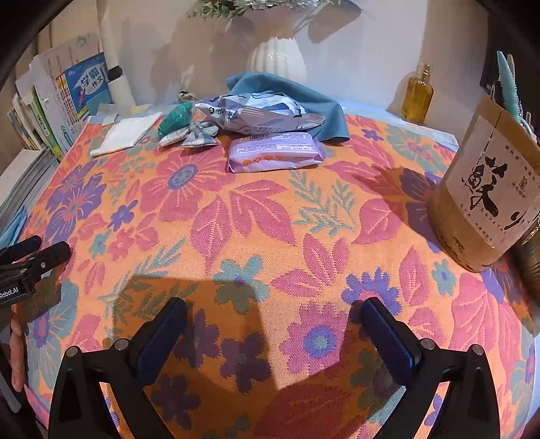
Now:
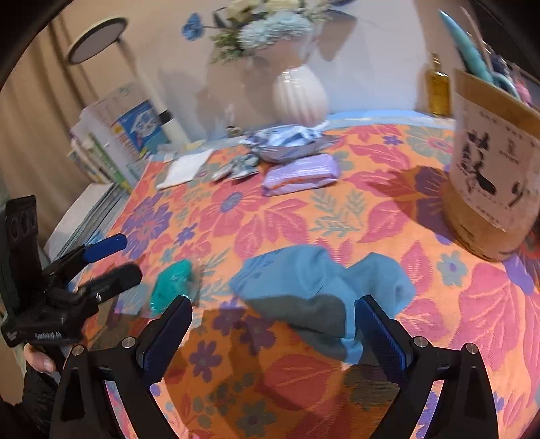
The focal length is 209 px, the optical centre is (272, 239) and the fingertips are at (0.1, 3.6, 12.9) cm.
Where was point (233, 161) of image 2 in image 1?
[189, 126]
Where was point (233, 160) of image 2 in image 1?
[189, 125]
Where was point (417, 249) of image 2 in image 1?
[414, 255]
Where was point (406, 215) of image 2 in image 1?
[398, 217]
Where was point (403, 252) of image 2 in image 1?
[401, 258]
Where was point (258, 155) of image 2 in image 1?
[219, 124]
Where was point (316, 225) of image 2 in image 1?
[301, 217]
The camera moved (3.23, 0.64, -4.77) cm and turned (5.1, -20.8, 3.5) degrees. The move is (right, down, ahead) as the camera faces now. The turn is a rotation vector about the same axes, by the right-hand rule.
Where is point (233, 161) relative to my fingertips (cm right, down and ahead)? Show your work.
Match in image 1: (189, 126)
Lens distortion: too large to triangulate
Depth by eye: about 29.0 cm
Right of the camera: about -5.8 cm
Down from the camera: about -11.5 cm
Offset = (right, down, depth) - fingertips = (-5.8, -11.5, 29.0) - (0.1, 3.6, 12.9) = (-5.9, -15.1, 16.1) cm
Would the fingertips close on that exact spot? no
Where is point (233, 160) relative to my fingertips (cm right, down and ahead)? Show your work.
Match in image 1: (189, 125)
Lens distortion: too large to triangulate
Depth by eye: about 29.0 cm
Right of the camera: about -5.8 cm
Down from the camera: about -11.6 cm
Offset = (right, down, depth) - fingertips = (-5.8, -11.6, 29.0) - (0.1, 3.6, 12.9) = (-5.9, -15.2, 16.1) cm
Would the fingertips close on that exact spot? no
